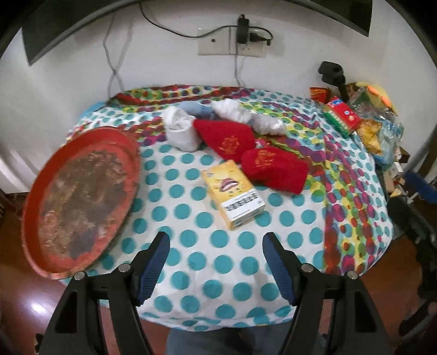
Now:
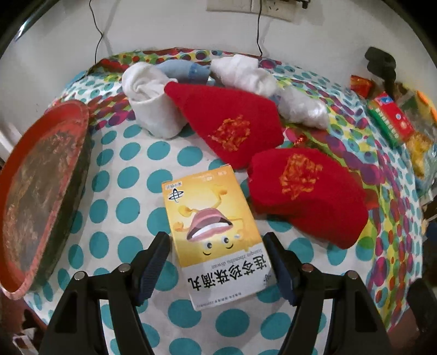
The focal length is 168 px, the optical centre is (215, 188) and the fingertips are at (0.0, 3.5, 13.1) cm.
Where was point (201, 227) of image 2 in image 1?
[225, 185]
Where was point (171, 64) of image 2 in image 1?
[188, 105]
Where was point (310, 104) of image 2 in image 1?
[272, 121]
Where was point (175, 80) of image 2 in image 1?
[194, 117]
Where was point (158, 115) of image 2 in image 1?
[188, 138]
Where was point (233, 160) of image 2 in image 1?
[232, 158]
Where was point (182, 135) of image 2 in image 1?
[199, 149]
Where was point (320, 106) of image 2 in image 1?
[279, 121]
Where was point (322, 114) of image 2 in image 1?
[280, 126]
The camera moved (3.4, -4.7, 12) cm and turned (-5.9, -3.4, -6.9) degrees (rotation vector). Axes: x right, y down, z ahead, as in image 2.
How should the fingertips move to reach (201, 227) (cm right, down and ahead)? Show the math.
Same point in image 1: (225, 185)
Lens distortion: small
Without the rotation = (225, 185) rotated by (5.9, 3.4, 6.9) degrees = (236, 169)
Shift in y = 169 - 227 = -58 px
Pixels from centre = 169 - 188 = -19 px
Depth = (focal length * move down - pixels from centre * move ahead) / shift = (168 * (-4.7) - (-19) * 12) / (-58) = (-789.6 - (-228)) / (-58) = -561.6 / (-58) = 9.7 cm
Right of the camera = (x - centre x) * depth / focal length = (201 - 215) * 9.7 / 168 = -0.8 cm
Down from the camera = (y - centre y) * depth / focal length = (227 - 188) * 9.7 / 168 = 2.3 cm
From the fingertips = (right, down, depth) - fingertips = (-0.8, 2.3, 9.7) - (0.0, 3.5, 13.1) = (-0.8, -1.2, -3.4) cm
Would closing now pinch that exact spot? no
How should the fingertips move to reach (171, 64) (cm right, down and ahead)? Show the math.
Same point in image 1: (188, 105)
Lens distortion: too large to triangulate
Depth by eye ≈ 14.1 cm
Right of the camera ≈ -4.8 cm
Down from the camera ≈ -13.5 cm
From the fingertips = (right, down, depth) - fingertips = (-4.8, -13.5, 14.1) - (0.0, 3.5, 13.1) = (-4.8, -17.0, 1.0) cm
Would closing now pinch that exact spot? no
